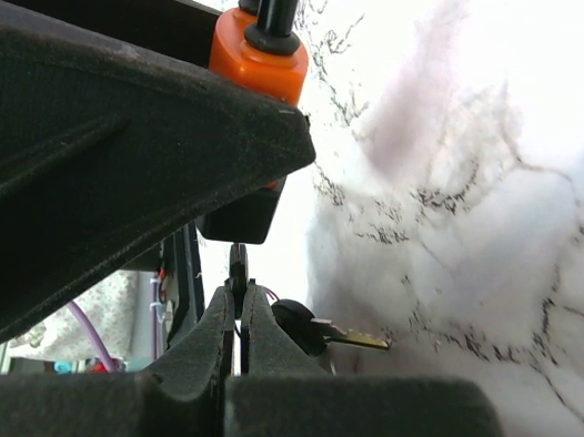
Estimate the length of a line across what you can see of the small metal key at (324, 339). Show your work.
Actual span ≈ 1.1 cm
Opposite edges: (318, 355), (332, 323)
Apparent span = √((332 − 318)² + (355 − 323)²) = 35 px
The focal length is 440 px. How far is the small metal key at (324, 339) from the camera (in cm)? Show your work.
Distance = focal length × actual span ÷ apparent span = 440 × 1.1 ÷ 35 = 13.8 cm
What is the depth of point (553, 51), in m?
0.08
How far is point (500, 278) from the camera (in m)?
0.09
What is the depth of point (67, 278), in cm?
8.3
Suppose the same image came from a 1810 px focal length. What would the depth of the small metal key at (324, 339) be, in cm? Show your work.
Distance = focal length × actual span ÷ apparent span = 1810 × 1.1 ÷ 35 = 56.9 cm
